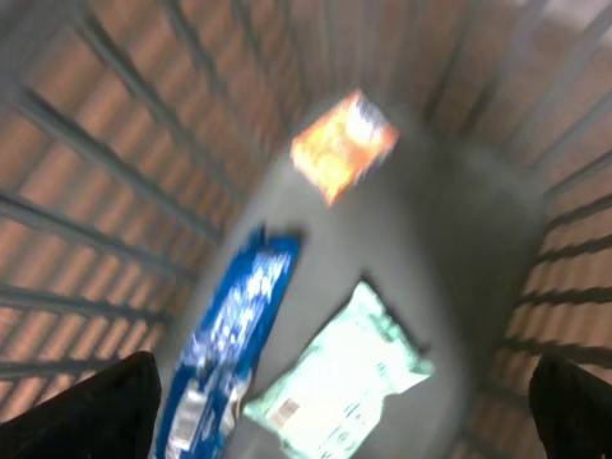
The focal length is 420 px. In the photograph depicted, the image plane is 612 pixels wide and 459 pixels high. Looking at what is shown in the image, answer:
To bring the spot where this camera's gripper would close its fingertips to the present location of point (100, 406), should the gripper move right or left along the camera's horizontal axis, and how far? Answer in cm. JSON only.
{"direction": "left", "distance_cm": 4.6}

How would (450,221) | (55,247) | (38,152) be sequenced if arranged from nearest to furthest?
1. (38,152)
2. (55,247)
3. (450,221)

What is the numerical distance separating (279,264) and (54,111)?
0.588ft

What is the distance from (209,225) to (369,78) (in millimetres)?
179

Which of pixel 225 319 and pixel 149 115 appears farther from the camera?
pixel 225 319

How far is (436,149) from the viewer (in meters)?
0.354

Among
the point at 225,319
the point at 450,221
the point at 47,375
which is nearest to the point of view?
the point at 47,375

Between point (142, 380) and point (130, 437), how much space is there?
1.2cm

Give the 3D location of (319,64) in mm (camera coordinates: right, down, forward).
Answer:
(11, -133, 332)

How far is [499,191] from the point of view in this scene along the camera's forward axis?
339 millimetres

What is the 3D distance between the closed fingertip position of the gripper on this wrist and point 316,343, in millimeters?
232

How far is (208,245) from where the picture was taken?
325mm

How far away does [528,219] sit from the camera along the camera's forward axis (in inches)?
12.89

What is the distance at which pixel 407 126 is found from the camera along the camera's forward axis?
0.360 meters

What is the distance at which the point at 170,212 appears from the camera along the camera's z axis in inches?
10.43

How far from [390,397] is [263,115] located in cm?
23.0

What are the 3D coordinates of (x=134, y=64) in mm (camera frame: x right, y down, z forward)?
(-76, -73, 190)

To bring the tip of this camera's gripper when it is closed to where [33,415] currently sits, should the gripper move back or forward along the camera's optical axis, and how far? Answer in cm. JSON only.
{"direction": "back", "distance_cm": 2.4}

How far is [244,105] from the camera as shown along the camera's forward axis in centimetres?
28.0

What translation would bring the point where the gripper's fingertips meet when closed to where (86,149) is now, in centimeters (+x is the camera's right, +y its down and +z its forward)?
(-10.3, -6.9, 9.4)

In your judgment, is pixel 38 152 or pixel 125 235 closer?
pixel 38 152

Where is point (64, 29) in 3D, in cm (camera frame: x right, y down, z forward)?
(-8.7, -7.2, 15.6)

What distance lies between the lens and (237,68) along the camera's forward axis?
0.837ft

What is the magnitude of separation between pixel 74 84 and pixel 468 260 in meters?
0.285

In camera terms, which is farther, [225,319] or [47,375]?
[225,319]

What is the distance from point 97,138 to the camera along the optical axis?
19.1 cm

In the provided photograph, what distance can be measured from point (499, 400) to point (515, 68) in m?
0.221
